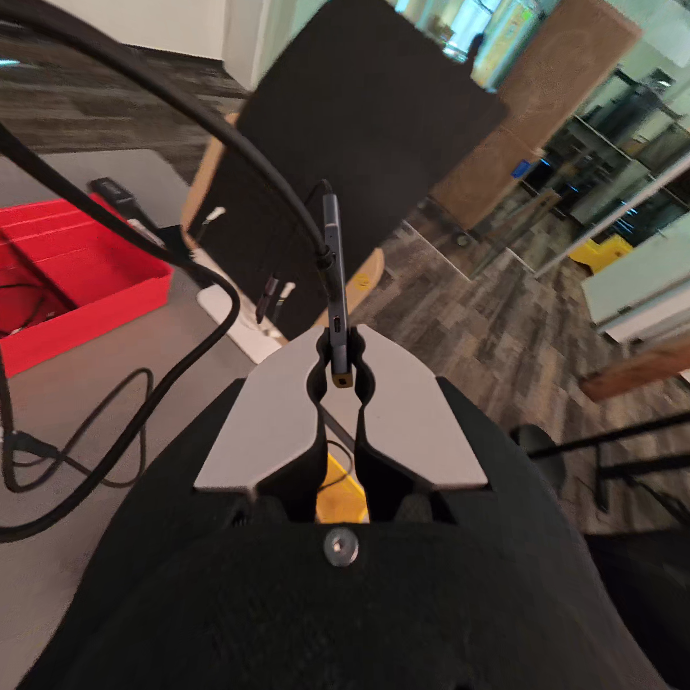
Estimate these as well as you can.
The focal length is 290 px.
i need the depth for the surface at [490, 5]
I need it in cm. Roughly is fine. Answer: It's roughly 457 cm from the lens.
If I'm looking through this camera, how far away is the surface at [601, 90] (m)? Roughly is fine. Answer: That's 4.46 m.
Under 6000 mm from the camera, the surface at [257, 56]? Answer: yes
